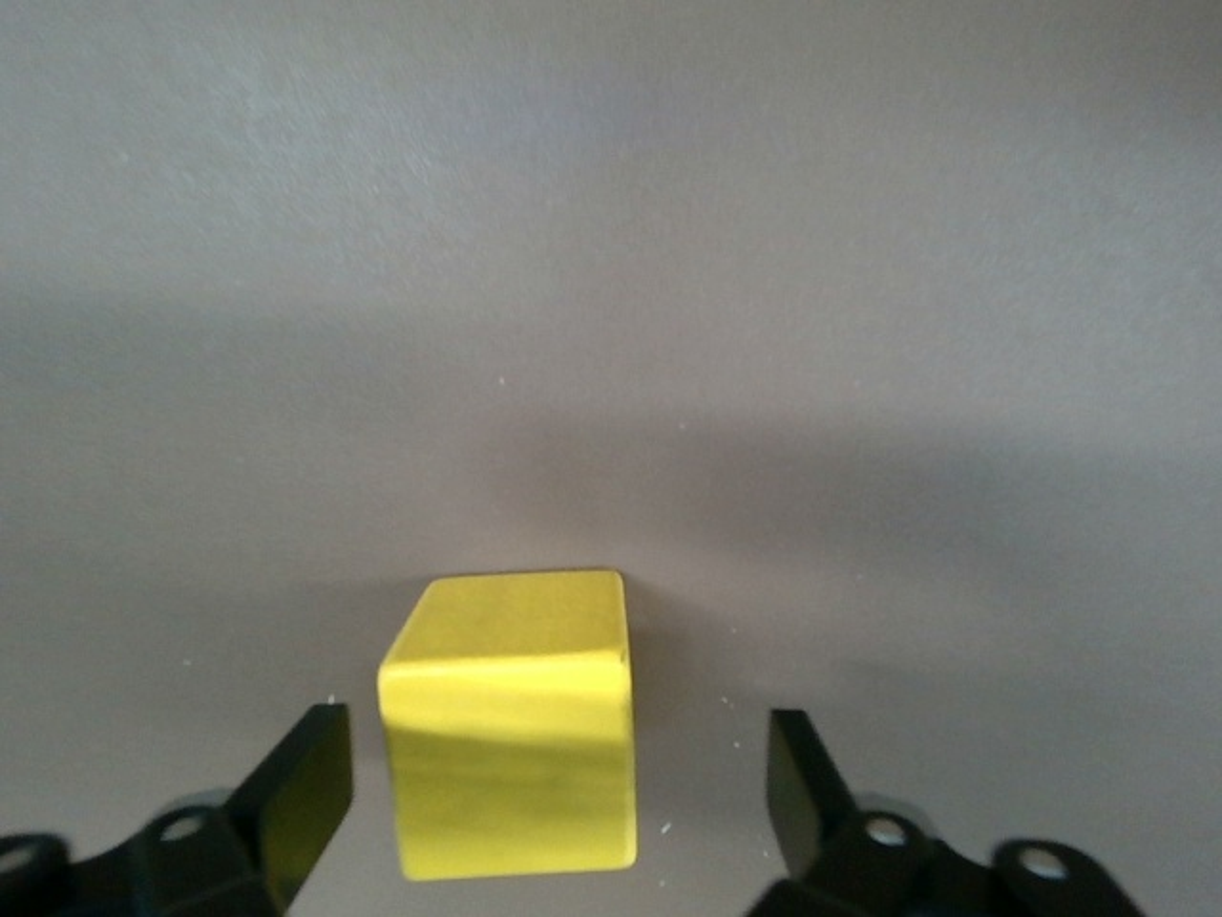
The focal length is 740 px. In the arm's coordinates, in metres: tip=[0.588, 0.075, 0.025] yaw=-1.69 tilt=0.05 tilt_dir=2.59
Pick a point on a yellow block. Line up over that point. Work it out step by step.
Yellow block: at (510, 746)
Where the gripper would land: (567, 730)
Gap right in the picture ≈ -0.011 m
Gap up in the picture ≈ 0.006 m, ignoring height (the point only appears below the landing spot because of the viewpoint)
Picture right, in the arm's axes = (cos(yaw), sin(yaw)) = (cos(-1.69), sin(-1.69)) = (-0.119, -0.993)
Picture up, in the arm's axes = (-sin(yaw), cos(yaw)) = (0.993, -0.119)
Move = gap right × picture right + gap up × picture up = -0.011 × (-0.119, -0.993) + 0.006 × (0.993, -0.119) = (0.007, 0.010) m
Goal = tip + move = (0.588, 0.075) + (0.007, 0.010) = (0.595, 0.085) m
Length of the move = √(0.007² + 0.010²) = 0.012 m
Lined up before the move (within 0.02 m)? 0.012 < 0.02, so yes
